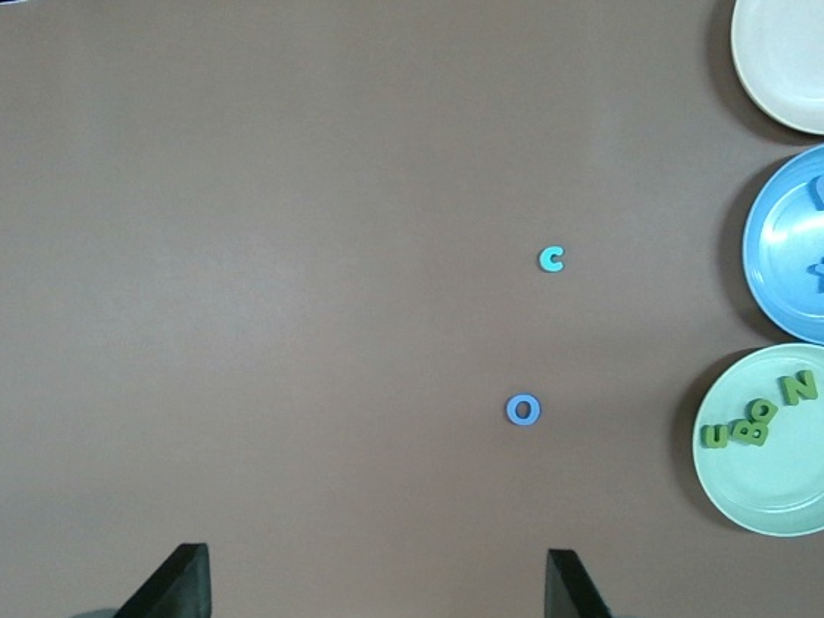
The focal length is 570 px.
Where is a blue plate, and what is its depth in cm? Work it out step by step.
Location: (814, 221)
Endpoints: (812, 149), (812, 341)
Apparent span = 341 - 149 = 192 px
Real span ≈ 18.8 cm
Distance from the camera = focal length * real span / apparent span = 570 * 18.8 / 192 = 55.8 cm
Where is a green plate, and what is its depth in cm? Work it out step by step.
Location: (795, 485)
Endpoints: (787, 344), (787, 536)
Apparent span = 536 - 344 = 192 px
Real span ≈ 19.9 cm
Distance from the camera = focal length * real span / apparent span = 570 * 19.9 / 192 = 59.1 cm
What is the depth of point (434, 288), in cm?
58.7
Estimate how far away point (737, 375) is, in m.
0.578
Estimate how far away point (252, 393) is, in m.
0.600
